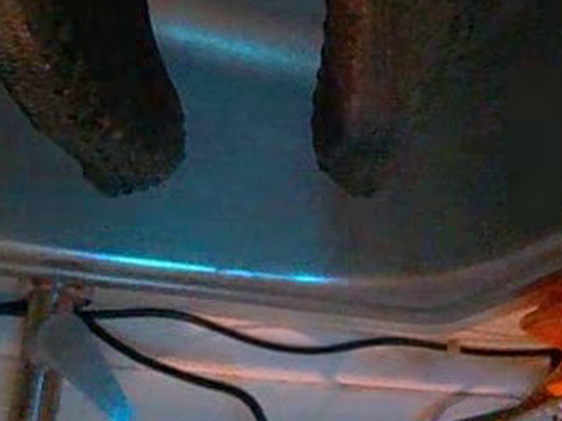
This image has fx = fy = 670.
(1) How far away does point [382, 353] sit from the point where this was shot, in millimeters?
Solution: It's about 512 millimeters away.
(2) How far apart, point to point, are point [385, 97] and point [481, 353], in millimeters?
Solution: roughly 505 millimeters
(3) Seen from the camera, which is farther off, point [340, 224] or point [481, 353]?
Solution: Point [481, 353] is the more distant one.
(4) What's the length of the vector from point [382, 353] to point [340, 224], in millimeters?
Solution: About 143 millimeters apart.
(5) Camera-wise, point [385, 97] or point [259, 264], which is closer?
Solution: Closer: point [385, 97]
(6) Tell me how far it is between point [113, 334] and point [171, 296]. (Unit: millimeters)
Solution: Estimated: 56 millimeters.
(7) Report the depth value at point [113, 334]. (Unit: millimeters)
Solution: The depth is 443 millimeters.
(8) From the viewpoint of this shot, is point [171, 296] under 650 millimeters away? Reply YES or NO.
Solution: YES
